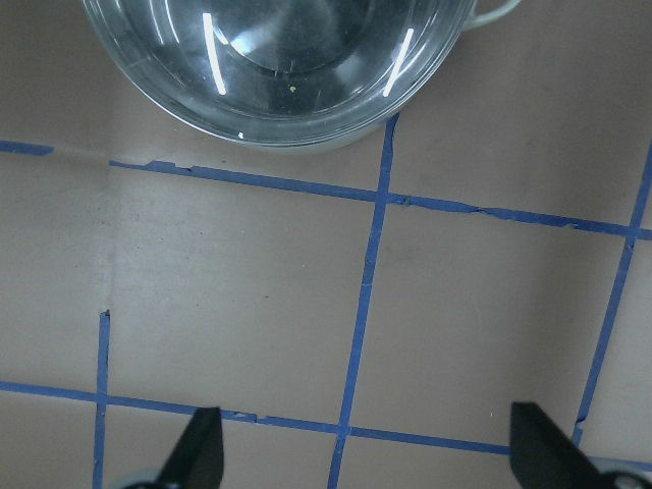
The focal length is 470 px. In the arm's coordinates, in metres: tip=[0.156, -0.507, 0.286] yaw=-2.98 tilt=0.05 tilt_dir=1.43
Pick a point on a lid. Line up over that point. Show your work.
Lid: at (281, 73)
Spot straight below the gripper: (346, 264)
Error right in the picture ~ -0.050 m
Error up in the picture ~ 0.165 m
Picture right, in the arm's axes = (cos(yaw), sin(yaw)) = (cos(-2.98), sin(-2.98)) = (-0.987, -0.161)
Picture up, in the arm's axes = (-sin(yaw), cos(yaw)) = (0.161, -0.987)
Move = error right * picture right + error up * picture up = -0.050 * (-0.987, -0.161) + 0.165 * (0.161, -0.987) = (0.076, -0.155) m
Target = tip + move = (0.156, -0.507) + (0.076, -0.155) = (0.232, -0.662) m
Distance to move = sqrt(0.076**2 + (-0.155)**2) = 0.173 m
Lined up to begin with (within 0.02 m)? 0.173 >= 0.02, so no
